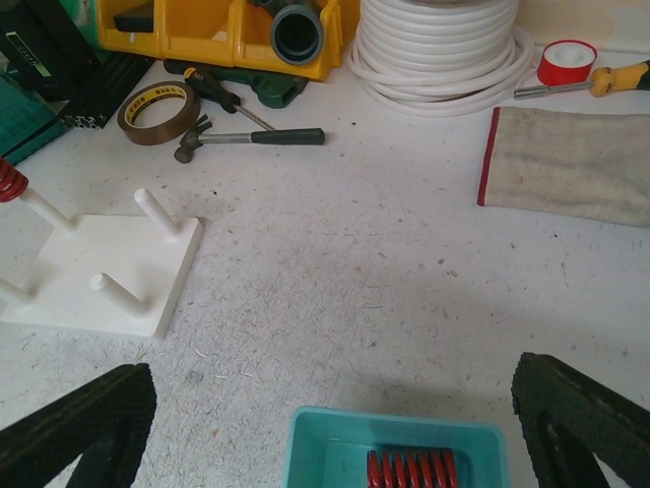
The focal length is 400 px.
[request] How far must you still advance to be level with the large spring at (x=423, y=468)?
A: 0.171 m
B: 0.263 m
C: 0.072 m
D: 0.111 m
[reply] C: 0.072 m
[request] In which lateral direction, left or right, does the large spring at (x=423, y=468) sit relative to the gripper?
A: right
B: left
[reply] A: right
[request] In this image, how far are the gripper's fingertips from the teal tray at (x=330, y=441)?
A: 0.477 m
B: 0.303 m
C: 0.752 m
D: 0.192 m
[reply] D: 0.192 m
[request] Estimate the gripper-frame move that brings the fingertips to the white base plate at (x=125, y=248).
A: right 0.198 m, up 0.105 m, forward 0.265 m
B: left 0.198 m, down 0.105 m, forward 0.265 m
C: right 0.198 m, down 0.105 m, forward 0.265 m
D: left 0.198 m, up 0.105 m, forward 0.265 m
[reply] B: left 0.198 m, down 0.105 m, forward 0.265 m
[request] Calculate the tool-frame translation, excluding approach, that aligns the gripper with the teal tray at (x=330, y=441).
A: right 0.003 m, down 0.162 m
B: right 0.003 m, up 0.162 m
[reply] A: right 0.003 m, down 0.162 m
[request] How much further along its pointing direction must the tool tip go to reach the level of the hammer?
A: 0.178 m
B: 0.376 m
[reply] B: 0.376 m
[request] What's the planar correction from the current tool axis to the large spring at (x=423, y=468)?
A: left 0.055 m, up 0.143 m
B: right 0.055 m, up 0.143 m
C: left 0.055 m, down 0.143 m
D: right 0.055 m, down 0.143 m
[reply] D: right 0.055 m, down 0.143 m
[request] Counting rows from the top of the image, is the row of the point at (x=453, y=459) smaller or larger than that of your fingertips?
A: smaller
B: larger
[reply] B: larger
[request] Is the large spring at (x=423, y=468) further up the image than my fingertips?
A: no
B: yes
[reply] A: no
